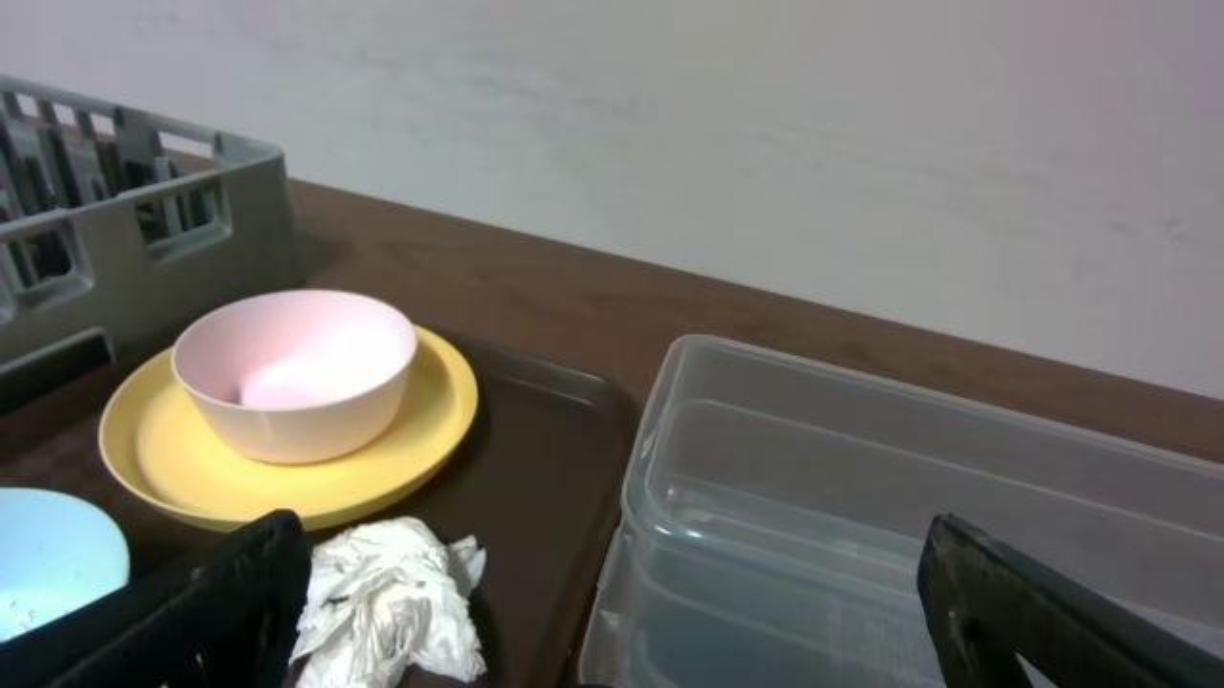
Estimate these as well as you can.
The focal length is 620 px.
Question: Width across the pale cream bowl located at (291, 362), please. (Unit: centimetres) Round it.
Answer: 11 centimetres

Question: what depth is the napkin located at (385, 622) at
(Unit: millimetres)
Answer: 226 millimetres

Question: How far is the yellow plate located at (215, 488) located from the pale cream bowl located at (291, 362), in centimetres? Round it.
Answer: 9 centimetres

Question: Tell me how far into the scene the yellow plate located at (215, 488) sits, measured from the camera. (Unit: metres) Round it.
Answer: 0.29 metres

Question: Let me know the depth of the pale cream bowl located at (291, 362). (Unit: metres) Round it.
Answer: 0.36 metres

